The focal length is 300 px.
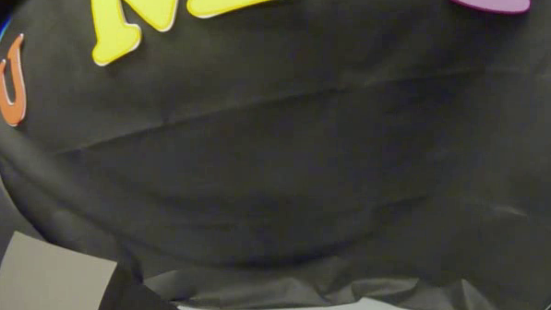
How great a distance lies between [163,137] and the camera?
0.529 m

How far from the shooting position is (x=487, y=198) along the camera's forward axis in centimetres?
48.8

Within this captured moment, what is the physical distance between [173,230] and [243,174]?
35.7 cm

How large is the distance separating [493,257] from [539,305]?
0.281 meters

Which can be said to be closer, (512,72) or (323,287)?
(512,72)

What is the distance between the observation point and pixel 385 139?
480 millimetres

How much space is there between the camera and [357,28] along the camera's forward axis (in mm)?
350

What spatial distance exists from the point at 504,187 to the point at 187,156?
62.5 cm

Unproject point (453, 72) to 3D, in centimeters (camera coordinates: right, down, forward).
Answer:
(24.2, -15.2, 36.5)

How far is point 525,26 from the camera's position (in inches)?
10.69

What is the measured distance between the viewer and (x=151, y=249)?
903 millimetres

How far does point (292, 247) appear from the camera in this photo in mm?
820

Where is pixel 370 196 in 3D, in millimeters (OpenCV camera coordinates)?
(198, 98, 593)

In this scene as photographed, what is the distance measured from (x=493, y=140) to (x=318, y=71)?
32.3 cm

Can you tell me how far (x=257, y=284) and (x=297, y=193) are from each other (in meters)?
0.633

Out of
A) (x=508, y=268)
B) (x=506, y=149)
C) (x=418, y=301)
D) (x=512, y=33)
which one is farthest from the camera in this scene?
(x=418, y=301)

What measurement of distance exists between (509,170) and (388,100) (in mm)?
281

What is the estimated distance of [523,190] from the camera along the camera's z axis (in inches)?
16.54

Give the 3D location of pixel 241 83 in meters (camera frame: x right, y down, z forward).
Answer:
(-0.058, -0.122, 0.434)

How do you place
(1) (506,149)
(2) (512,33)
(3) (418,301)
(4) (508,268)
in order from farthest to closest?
(3) (418,301) > (4) (508,268) > (1) (506,149) > (2) (512,33)

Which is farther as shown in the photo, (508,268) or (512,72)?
(508,268)

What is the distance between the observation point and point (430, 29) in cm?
32.9

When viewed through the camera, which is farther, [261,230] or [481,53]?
[261,230]
